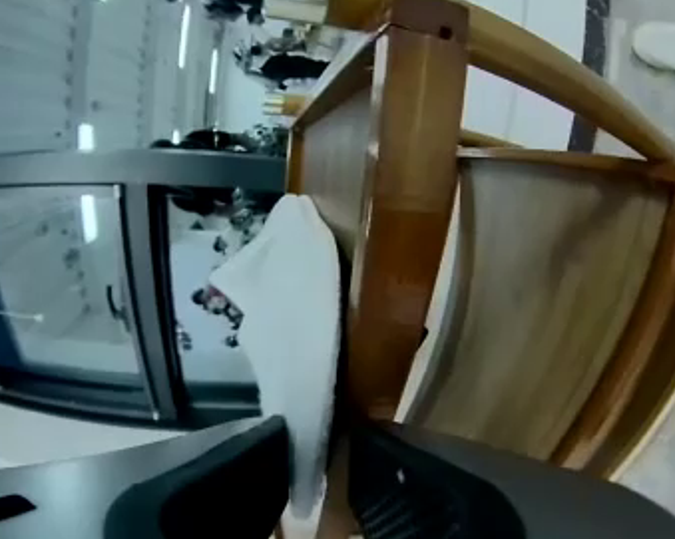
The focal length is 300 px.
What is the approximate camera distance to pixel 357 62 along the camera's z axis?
10.6 cm

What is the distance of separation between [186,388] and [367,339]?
1.208m

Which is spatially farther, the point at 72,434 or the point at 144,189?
the point at 72,434

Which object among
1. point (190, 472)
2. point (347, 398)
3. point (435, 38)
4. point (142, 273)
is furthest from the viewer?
point (142, 273)

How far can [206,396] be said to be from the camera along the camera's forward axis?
3.514 ft

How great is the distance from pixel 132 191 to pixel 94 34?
3285 millimetres

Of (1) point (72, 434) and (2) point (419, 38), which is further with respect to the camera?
(1) point (72, 434)

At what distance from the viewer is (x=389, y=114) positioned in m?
0.084

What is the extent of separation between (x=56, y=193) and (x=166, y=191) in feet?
0.972

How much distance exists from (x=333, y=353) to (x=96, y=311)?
106.1 centimetres

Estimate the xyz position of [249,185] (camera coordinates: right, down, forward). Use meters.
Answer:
(-0.202, -0.197, 0.670)

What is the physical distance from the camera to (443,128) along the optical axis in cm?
8.7

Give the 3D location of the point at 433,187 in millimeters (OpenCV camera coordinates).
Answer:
(30, -26, 92)

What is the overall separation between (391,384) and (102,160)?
0.787 meters

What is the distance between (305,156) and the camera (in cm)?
28.5

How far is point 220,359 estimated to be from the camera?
1262 millimetres

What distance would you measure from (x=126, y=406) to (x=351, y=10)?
1.271 m

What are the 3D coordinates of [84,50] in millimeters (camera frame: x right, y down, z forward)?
(-2470, -2221, 2022)

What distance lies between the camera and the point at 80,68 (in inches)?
81.05

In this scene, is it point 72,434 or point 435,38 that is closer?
point 435,38

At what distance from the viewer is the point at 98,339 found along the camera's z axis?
0.863 m

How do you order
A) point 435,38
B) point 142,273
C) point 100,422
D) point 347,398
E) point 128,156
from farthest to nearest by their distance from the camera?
point 100,422 → point 142,273 → point 128,156 → point 347,398 → point 435,38

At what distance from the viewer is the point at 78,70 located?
80.25 inches
